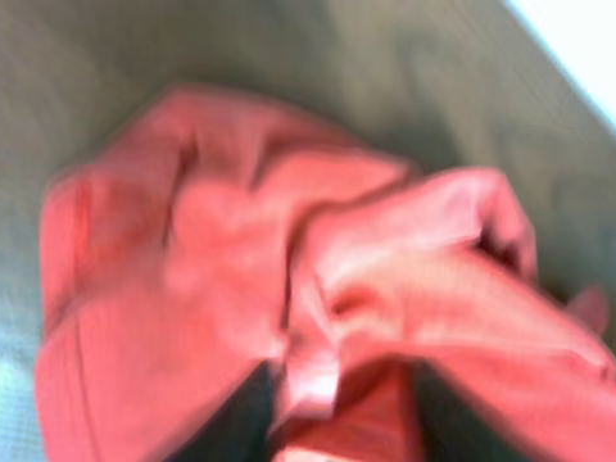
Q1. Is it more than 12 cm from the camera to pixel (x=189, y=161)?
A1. yes

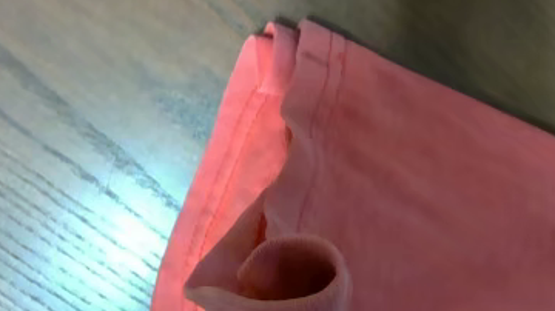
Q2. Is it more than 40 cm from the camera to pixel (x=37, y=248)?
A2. no

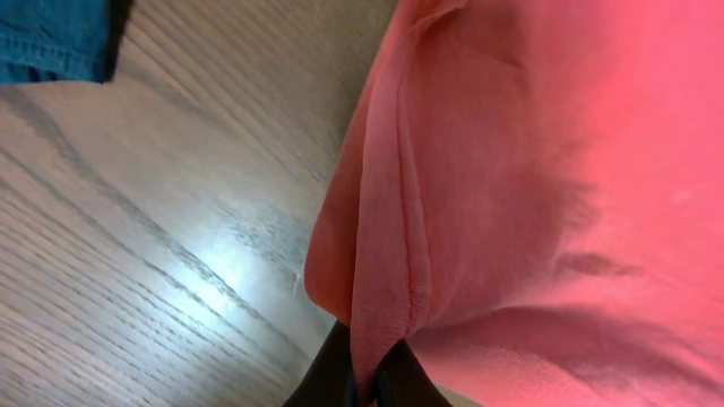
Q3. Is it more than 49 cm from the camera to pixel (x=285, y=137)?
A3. no

